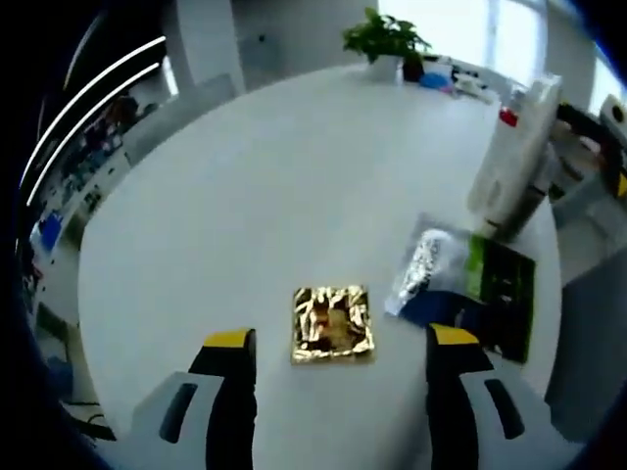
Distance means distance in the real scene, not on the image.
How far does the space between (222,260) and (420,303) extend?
7.72 inches

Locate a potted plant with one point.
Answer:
(386, 39)

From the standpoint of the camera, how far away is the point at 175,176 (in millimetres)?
331

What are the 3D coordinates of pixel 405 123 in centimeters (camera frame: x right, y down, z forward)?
(14.5, -23.9, 35.9)

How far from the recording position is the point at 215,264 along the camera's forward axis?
0.196 metres

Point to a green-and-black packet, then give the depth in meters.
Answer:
(502, 294), 0.146 meters

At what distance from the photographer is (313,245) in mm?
201

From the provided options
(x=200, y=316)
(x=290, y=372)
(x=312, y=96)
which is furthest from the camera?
(x=312, y=96)

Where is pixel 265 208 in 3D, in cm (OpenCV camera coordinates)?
(-8.3, -3.9, 23.7)

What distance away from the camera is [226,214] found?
238mm

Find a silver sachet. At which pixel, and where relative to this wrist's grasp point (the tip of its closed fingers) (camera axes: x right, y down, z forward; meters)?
(426, 262), offset (0.087, -0.030, 0.052)

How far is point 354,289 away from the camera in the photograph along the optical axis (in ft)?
0.561

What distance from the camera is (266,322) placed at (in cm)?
15.8

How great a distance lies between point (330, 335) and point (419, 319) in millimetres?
72

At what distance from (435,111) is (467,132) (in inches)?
5.11

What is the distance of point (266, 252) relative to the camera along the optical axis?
20.0 cm

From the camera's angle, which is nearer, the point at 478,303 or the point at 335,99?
the point at 478,303

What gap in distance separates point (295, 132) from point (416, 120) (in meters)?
0.259

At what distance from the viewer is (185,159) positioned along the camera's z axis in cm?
37.5

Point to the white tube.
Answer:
(511, 157)

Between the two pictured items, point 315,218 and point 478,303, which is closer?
point 478,303
